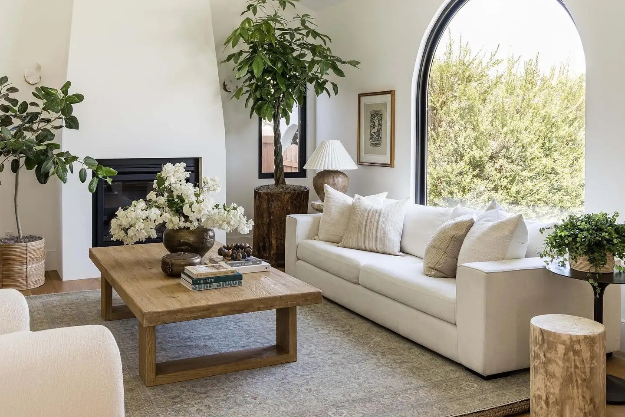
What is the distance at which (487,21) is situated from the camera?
446cm

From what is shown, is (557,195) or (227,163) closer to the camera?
(557,195)

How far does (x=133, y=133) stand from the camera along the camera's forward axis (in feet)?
17.6

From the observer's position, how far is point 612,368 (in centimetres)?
320

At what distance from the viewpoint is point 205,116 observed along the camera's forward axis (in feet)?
18.6

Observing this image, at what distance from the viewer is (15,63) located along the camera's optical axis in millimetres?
5332

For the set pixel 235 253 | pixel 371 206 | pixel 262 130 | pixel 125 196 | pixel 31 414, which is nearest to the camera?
pixel 31 414

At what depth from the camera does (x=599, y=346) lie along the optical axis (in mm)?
2512

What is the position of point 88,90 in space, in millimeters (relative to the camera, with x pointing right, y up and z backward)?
(-1902, 1000, -5176)

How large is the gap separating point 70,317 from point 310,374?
1884mm

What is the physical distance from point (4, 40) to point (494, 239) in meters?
4.46

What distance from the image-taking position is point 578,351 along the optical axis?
2486mm

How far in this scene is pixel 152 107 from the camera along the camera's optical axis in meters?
5.45

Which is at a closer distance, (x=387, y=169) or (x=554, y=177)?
(x=554, y=177)

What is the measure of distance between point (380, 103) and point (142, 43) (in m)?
2.19

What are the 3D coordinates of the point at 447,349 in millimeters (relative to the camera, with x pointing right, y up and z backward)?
(715, -745, -3225)

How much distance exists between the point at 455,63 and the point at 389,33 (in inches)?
33.9

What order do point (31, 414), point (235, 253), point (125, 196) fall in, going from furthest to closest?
1. point (125, 196)
2. point (235, 253)
3. point (31, 414)

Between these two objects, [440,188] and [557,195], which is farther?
[440,188]

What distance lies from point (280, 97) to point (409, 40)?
4.38 feet

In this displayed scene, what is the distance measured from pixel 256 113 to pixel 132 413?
3564 mm

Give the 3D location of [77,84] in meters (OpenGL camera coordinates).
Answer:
(-1.98, 1.05, -5.14)

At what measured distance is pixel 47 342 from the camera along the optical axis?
1.68 metres
